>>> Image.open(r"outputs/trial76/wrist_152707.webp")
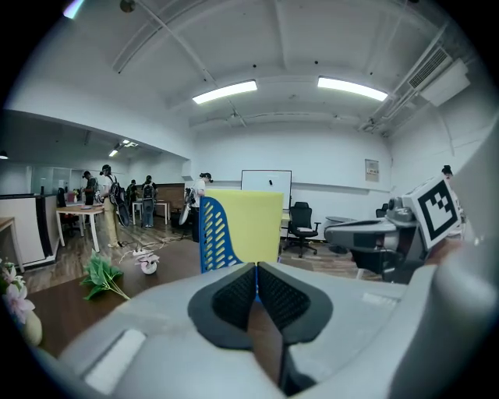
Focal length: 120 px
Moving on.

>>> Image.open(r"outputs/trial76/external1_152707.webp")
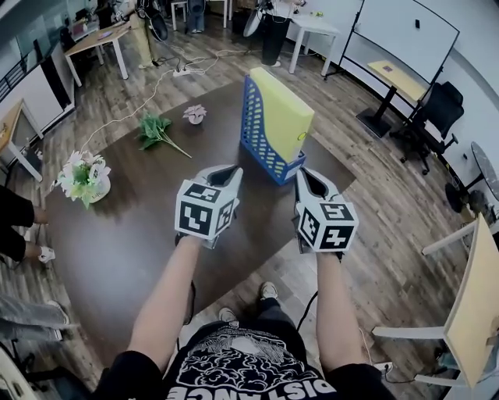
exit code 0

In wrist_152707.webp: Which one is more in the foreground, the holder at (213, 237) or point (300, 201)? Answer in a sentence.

Between the holder at (213, 237) and point (300, 201), the one that comes first in depth is the holder at (213, 237).

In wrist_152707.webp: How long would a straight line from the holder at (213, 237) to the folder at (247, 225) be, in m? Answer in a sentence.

The straight-line distance between the holder at (213, 237) and the folder at (247, 225) is 0.12 m.

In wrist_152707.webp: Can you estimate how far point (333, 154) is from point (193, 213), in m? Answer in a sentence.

Going straight from point (193, 213) to point (333, 154) covers 3.44 m.

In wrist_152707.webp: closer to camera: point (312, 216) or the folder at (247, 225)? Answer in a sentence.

Out of point (312, 216) and the folder at (247, 225), closest to the camera is the folder at (247, 225).

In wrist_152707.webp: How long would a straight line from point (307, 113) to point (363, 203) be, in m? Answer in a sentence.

From point (307, 113) to point (363, 203) it is 2.55 m.

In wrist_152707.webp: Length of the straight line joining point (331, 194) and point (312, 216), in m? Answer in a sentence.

The vector from point (331, 194) to point (312, 216) has a length of 0.71 m.

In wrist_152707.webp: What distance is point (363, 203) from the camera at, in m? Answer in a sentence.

The distance from the camera to point (363, 203) is 2.30 m.

